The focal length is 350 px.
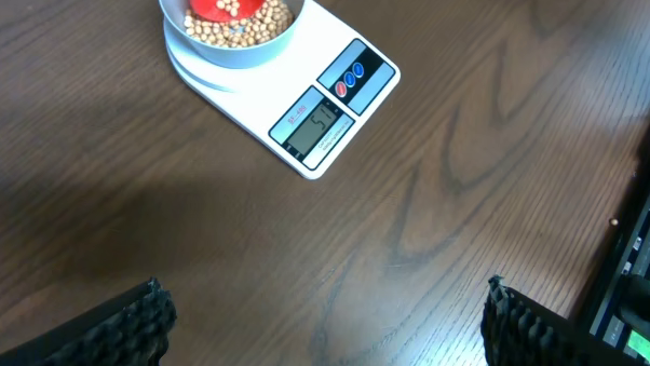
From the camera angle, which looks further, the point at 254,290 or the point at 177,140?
the point at 177,140

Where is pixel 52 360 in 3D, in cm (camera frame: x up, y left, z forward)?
(-3.1, 4.7, 6.1)

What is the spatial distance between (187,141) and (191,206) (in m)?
0.063

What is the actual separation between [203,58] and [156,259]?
180mm

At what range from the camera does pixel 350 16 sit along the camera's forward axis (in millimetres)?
393

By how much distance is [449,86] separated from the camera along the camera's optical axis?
0.382 meters

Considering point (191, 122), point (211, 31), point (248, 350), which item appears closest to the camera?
point (248, 350)

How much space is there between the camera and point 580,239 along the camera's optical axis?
350 mm

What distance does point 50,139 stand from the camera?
12.66 inches

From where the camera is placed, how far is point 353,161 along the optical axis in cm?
34.6

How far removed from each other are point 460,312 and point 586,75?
323mm

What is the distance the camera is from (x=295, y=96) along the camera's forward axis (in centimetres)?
33.4

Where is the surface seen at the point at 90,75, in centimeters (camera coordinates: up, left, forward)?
(10.5, 22.9, 34.3)

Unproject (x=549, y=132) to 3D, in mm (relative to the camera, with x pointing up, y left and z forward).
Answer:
(56, -247, 380)

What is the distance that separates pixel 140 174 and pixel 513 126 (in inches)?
15.01

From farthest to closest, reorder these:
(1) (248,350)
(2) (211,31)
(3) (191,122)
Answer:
(3) (191,122), (2) (211,31), (1) (248,350)

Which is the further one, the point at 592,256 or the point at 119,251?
the point at 592,256

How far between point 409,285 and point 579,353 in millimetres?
263

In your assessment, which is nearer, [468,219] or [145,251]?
[145,251]

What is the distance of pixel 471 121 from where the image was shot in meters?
0.373

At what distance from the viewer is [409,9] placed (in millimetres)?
406

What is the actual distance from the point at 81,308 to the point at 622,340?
47.7 centimetres

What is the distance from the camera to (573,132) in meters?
0.383
